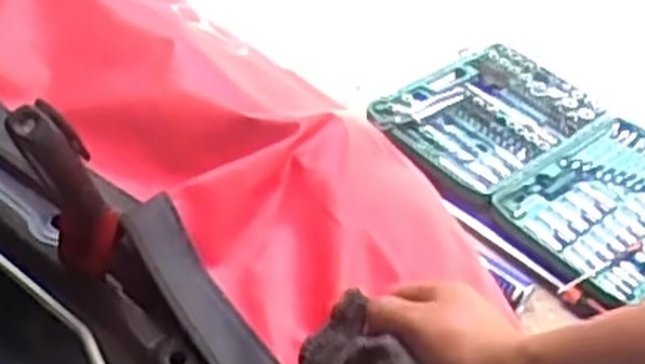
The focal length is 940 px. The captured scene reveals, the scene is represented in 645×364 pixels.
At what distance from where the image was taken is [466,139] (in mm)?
1860

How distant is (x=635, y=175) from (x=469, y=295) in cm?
139.4

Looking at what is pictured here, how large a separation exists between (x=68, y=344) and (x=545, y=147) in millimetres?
1386

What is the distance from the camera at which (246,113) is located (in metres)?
0.739

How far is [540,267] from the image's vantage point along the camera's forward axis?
5.347 feet

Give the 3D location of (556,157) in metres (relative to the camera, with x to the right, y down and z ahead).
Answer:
(0.469, -0.049, 1.881)

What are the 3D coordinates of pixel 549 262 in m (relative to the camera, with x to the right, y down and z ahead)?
(0.398, 0.141, 1.646)

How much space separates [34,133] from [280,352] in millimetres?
214

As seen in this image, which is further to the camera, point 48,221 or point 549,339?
point 48,221

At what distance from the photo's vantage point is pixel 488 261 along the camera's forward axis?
1607mm

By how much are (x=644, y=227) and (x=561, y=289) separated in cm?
24.9

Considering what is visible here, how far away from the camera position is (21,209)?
69.5 centimetres

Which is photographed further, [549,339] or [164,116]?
[164,116]

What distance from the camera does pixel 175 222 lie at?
65.8 cm

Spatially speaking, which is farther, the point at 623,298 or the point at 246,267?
the point at 623,298

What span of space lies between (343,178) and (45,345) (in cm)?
25.4

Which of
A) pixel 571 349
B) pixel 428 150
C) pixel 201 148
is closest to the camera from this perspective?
pixel 571 349

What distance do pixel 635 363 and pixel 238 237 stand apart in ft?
0.957

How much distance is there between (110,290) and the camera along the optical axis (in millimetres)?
657

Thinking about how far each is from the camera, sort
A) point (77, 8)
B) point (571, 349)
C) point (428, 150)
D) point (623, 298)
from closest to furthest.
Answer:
point (571, 349)
point (77, 8)
point (623, 298)
point (428, 150)

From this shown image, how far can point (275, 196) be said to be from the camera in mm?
698

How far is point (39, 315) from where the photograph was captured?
0.684 metres

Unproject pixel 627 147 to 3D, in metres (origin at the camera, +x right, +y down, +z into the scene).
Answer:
(0.629, -0.072, 1.937)
